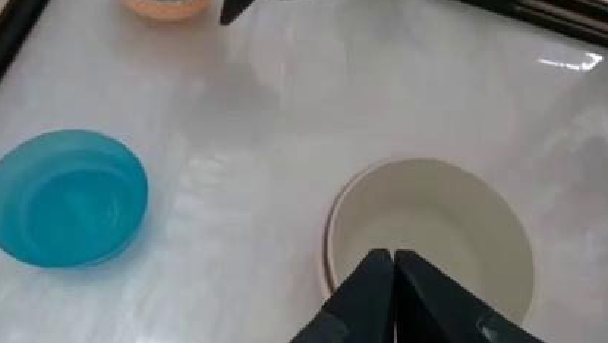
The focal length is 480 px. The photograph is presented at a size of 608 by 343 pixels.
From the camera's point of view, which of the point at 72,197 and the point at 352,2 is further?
the point at 352,2

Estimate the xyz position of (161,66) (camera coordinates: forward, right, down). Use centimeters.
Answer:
(52.3, -14.9, -11.1)

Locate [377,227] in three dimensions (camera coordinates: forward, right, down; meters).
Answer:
(0.433, 0.068, 0.052)

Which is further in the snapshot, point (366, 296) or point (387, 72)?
point (387, 72)

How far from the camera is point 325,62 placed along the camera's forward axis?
1.847ft

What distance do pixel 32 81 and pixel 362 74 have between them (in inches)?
13.50

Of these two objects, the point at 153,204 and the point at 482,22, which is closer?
the point at 153,204

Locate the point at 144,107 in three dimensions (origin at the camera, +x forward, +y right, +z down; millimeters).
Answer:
(497, -159, -64)

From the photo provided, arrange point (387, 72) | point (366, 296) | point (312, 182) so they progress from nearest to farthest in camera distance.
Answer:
point (366, 296) < point (312, 182) < point (387, 72)

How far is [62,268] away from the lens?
1.359 feet

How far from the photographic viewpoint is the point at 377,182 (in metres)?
0.405

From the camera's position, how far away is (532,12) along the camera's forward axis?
25.34 inches

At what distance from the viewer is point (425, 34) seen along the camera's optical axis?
0.612 metres

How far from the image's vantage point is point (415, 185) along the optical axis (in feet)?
1.382

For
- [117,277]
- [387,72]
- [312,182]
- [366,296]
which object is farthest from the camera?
[387,72]

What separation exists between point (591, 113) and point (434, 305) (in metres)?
0.648

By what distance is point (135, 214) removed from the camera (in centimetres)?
42.7

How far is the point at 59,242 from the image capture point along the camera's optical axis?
0.416 metres

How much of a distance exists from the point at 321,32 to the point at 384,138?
0.518 feet

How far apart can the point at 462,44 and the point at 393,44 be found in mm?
99

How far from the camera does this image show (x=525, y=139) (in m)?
0.561

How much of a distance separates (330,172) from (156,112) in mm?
187

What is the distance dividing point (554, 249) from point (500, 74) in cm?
24.0
